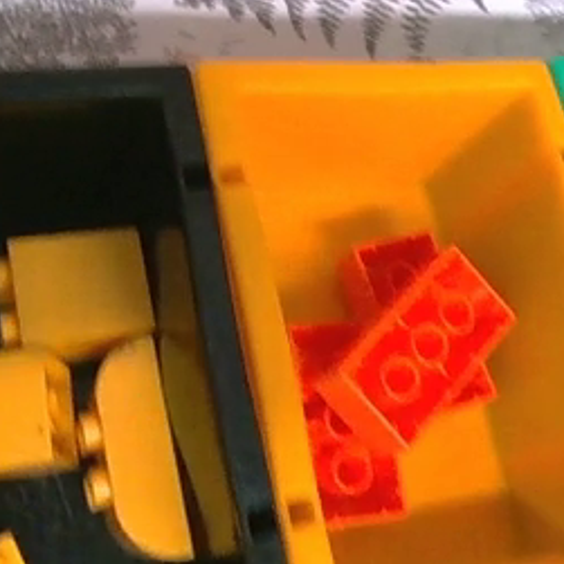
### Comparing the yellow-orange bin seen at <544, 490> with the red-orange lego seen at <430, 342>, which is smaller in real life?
red-orange lego

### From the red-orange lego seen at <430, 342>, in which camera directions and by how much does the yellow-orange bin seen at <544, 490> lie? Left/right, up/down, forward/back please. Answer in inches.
1.6 to the right, 2.1 down and 0.8 forward

